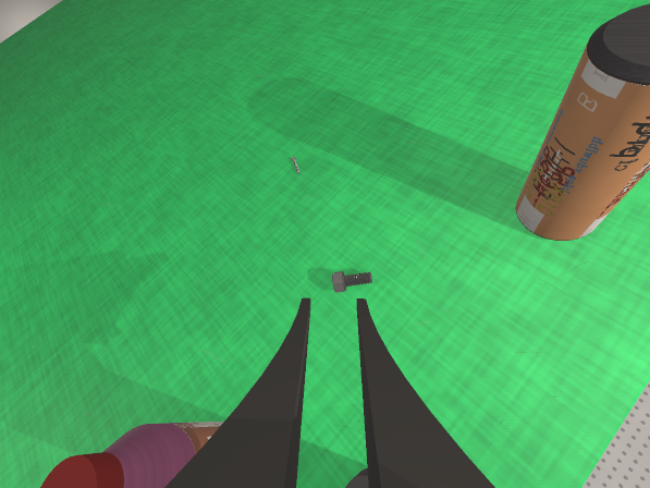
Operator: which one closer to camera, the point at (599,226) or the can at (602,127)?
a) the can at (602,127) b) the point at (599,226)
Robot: a
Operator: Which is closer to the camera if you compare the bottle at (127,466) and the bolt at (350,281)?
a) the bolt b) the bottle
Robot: b
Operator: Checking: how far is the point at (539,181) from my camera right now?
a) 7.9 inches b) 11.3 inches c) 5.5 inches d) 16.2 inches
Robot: a
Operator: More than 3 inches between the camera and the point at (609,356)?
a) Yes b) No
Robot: a
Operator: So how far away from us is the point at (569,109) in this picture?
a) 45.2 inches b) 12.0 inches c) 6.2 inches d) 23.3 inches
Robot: c
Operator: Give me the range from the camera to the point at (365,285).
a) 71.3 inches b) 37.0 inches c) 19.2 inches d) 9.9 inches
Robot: d
